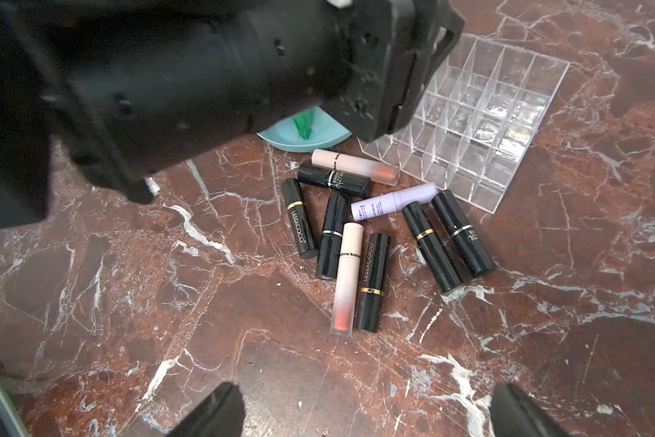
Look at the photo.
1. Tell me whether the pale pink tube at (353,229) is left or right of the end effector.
left
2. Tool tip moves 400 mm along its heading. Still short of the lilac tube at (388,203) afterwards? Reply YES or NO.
NO.
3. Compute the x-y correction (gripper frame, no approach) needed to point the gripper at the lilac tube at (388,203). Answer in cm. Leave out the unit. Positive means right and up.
2, -2
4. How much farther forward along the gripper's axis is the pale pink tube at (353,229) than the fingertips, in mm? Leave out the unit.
183
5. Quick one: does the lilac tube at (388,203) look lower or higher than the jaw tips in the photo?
Higher.
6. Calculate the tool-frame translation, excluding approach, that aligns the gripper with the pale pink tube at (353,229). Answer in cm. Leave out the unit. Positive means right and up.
-1, -4
